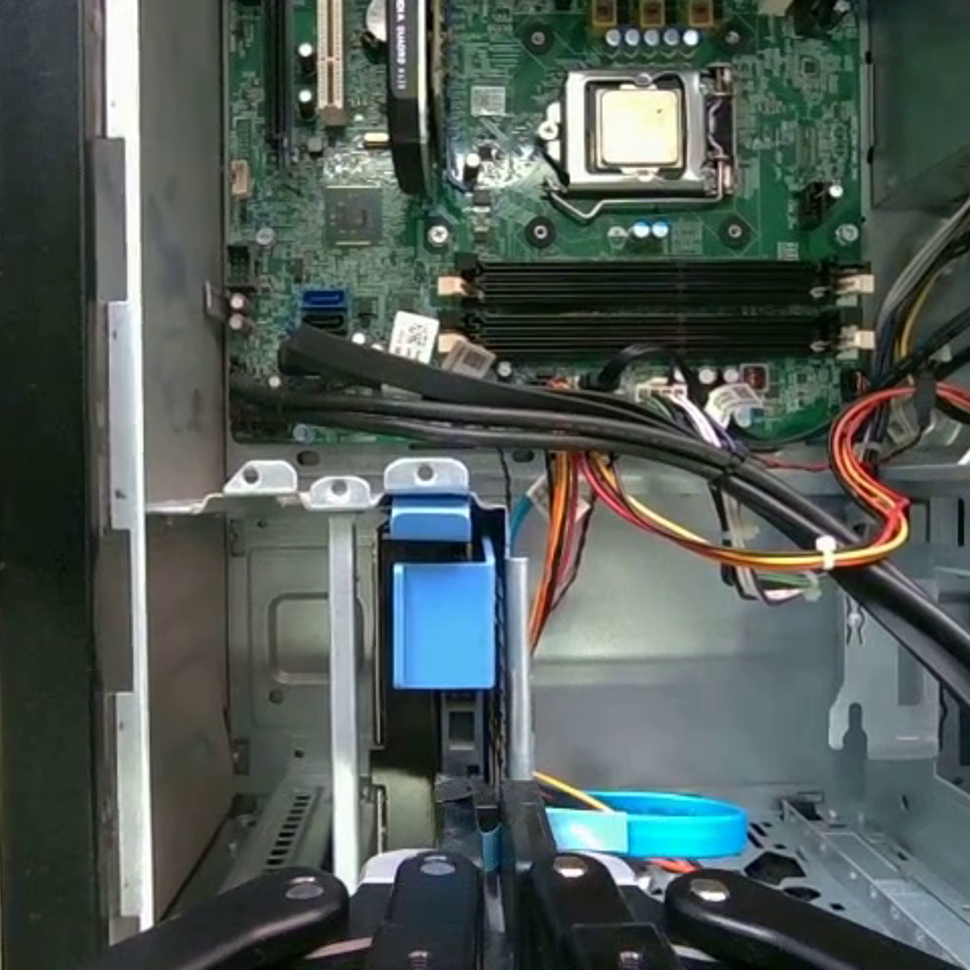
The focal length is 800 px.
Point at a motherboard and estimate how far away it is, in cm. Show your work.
Position in the image: (502, 190)
Opposite edges: (227, 218), (861, 218)
Size in the image = 861 - 227 = 634 px
Actual size ≈ 24.5 cm
Depth = focal length * actual size / size in the image = 800 * 24.5 / 634 = 30.9 cm
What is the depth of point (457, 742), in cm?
17.2
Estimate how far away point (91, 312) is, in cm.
15.1
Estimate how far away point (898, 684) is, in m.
0.266
